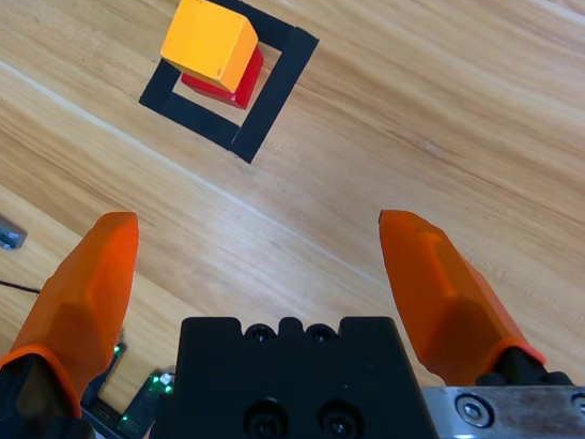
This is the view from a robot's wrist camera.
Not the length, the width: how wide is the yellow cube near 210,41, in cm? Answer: 5.1 centimetres.
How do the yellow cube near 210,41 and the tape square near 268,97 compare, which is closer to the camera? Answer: The yellow cube.
